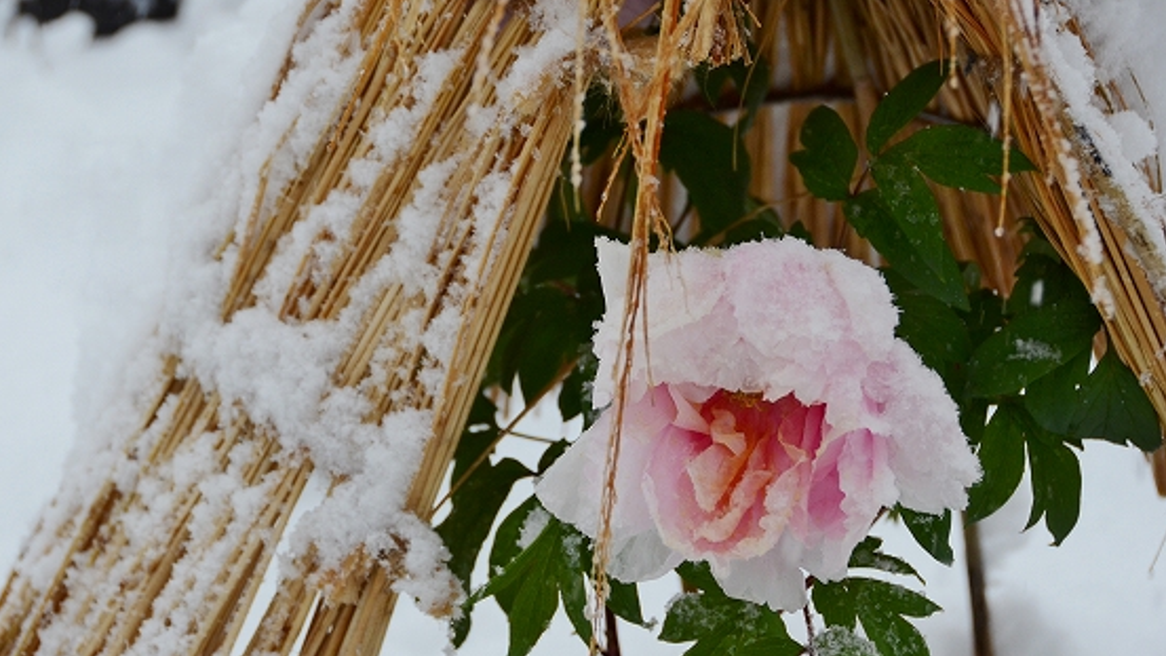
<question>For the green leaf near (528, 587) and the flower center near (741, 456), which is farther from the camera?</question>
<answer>The green leaf</answer>
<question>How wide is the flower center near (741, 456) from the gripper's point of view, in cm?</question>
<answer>4.7 cm</answer>
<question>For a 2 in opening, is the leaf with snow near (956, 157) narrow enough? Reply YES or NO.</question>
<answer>YES</answer>
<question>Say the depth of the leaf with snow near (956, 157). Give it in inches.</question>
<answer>20.8 in</answer>
